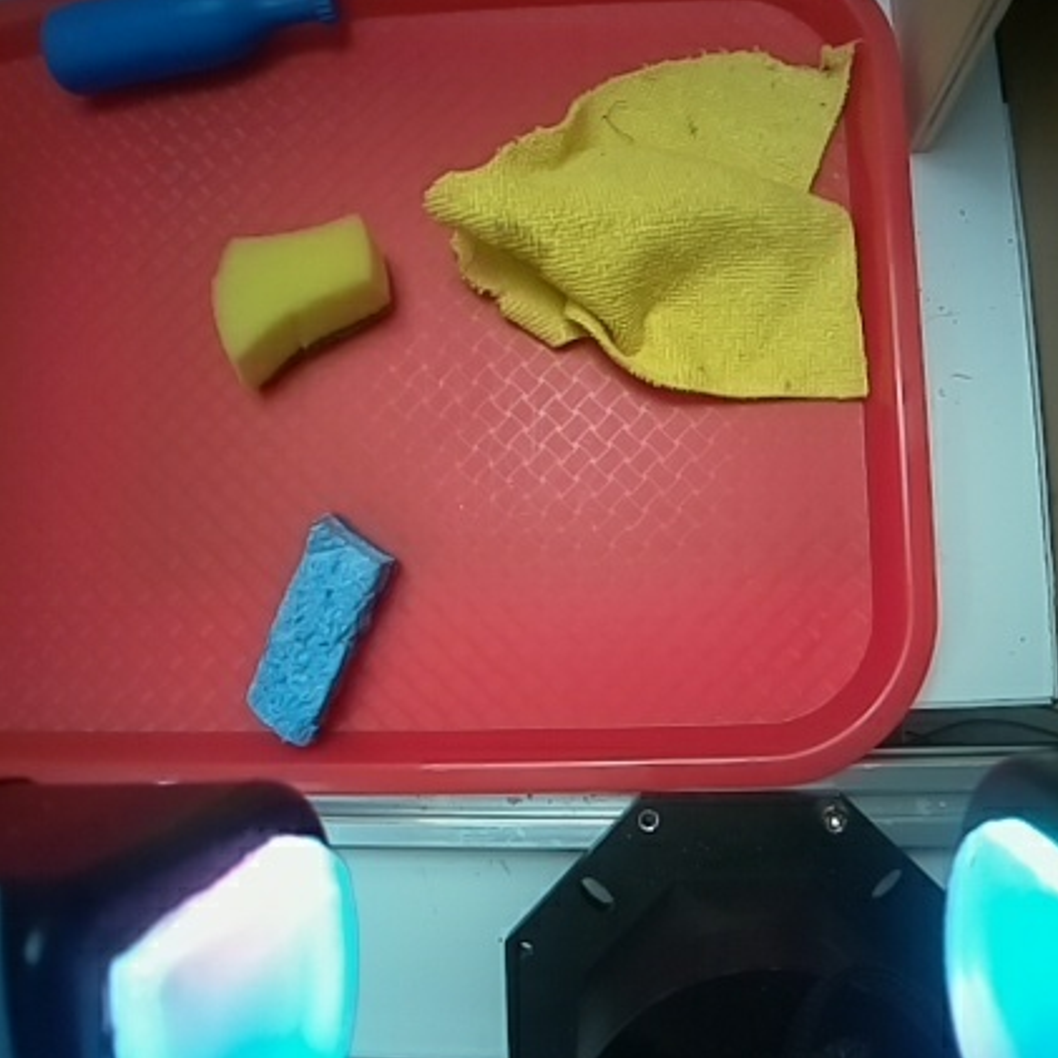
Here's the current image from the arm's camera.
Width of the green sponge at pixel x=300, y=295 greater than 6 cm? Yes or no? no
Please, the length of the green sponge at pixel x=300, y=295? around 6.0 cm
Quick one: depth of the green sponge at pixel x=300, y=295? around 26.7 cm
